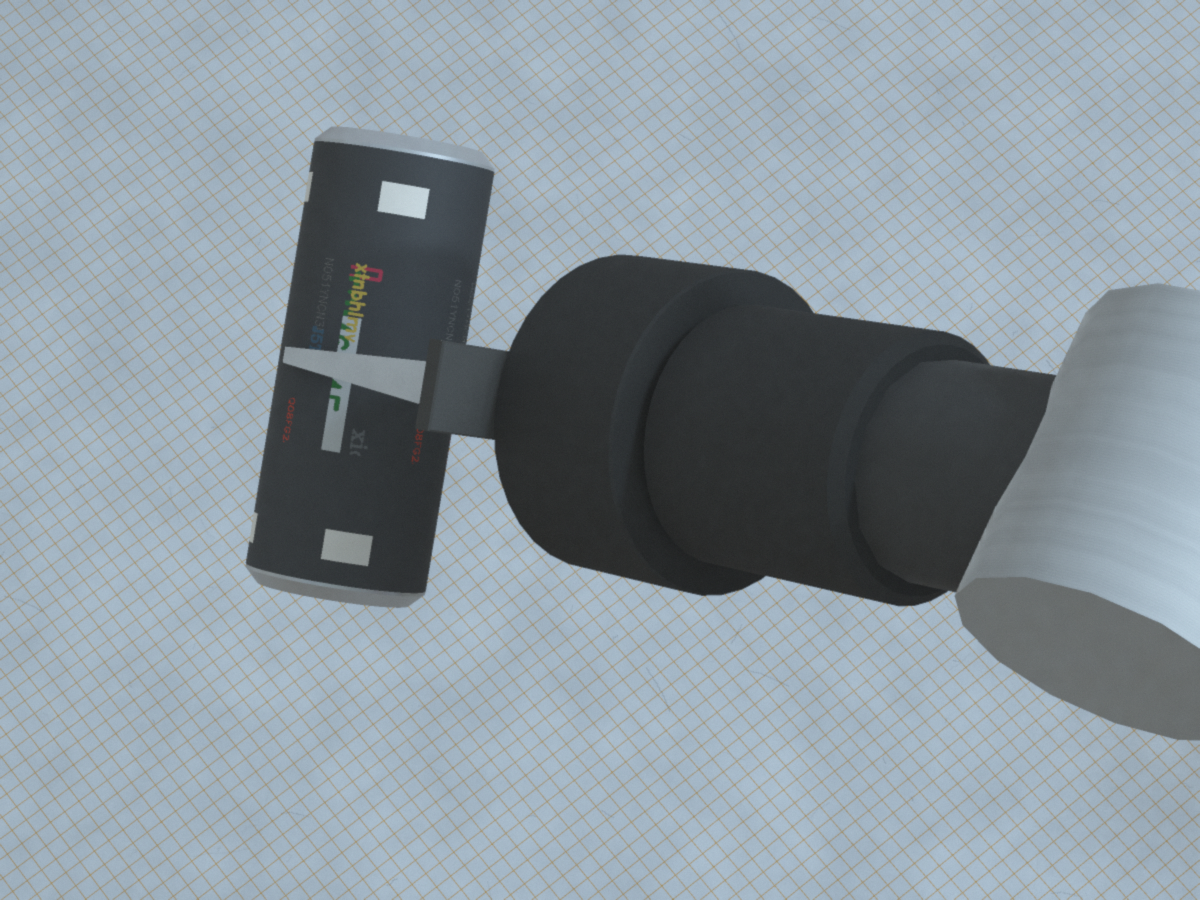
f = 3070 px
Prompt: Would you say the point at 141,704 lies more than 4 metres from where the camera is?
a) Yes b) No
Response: b)

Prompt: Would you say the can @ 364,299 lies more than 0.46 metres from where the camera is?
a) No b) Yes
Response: b)

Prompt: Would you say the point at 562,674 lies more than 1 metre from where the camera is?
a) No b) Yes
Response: b)

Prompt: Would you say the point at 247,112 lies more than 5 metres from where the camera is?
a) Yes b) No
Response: b)

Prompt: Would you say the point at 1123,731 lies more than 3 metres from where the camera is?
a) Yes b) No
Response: b)

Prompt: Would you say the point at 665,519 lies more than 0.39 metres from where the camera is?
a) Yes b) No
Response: a)

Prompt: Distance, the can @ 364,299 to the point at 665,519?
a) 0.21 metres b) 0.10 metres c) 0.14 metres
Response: c)

